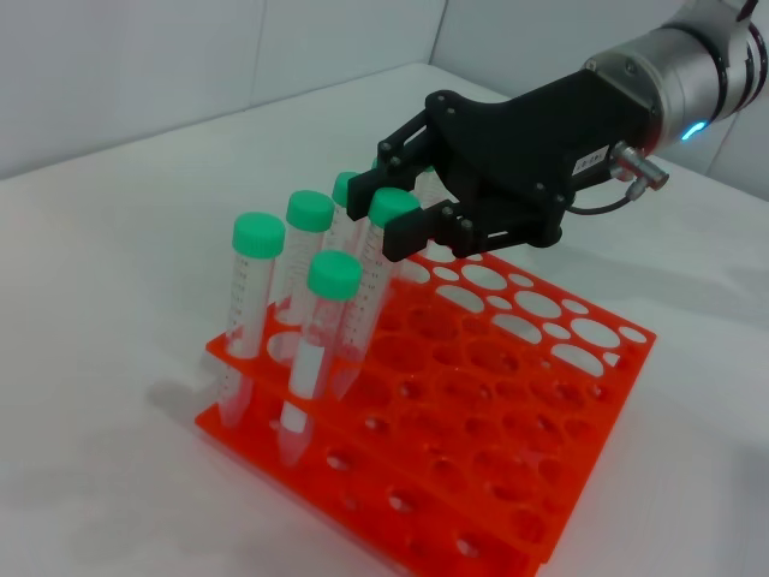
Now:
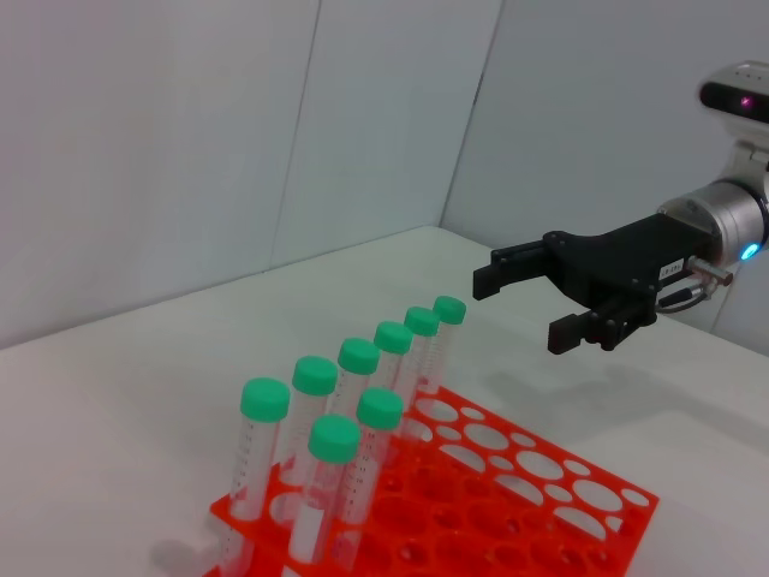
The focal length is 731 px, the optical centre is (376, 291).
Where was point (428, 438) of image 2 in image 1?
[425, 278]
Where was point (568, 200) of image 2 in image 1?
[569, 31]
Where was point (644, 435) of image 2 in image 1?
[640, 275]
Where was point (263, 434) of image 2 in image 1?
[258, 272]
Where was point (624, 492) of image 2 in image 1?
[621, 329]
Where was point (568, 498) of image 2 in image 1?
[567, 335]
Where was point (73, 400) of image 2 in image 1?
[53, 244]
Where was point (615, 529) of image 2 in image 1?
[612, 364]
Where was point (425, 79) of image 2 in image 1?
out of view
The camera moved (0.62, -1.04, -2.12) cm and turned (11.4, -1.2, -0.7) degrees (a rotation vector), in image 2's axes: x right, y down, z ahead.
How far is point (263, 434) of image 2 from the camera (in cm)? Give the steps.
Match in image 1: (258, 272)
Lens distortion: small
With the camera's turn undone = (258, 272) rotated by (-11.4, 1.2, 0.7) degrees = (271, 417)
Shift in y = 417 − 434 = -17 px
Pixels from centre = 417 − 291 = 126 px
Depth = (focal length × move down − pixels from centre × move ahead) ÷ shift = (731 × (-1.04) − 126 × (-2.12)) ÷ (-17) = (-760.24 − (-267.12)) ÷ (-17) = -493.12 ÷ (-17) = 29.0 cm
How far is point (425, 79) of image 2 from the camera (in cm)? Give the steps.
Match in image 1: out of view, so can't triangulate
Depth by eye ≈ 86.2 cm
